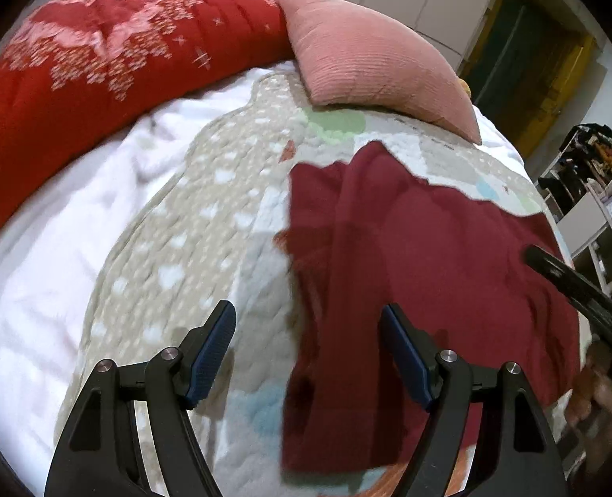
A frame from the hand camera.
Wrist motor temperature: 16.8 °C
The patchwork quilt at x=215, y=209 — depth? No need to be exact.
17 cm
Determine whether the spot at pixel x=179, y=132 is positioned farther from the camera than the spot at pixel x=218, y=81.
nope
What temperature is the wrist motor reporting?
The wrist motor is reporting 16.8 °C.
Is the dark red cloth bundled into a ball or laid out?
Laid out, loosely folded
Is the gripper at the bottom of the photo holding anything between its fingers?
No, nothing
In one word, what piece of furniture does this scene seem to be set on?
Bed
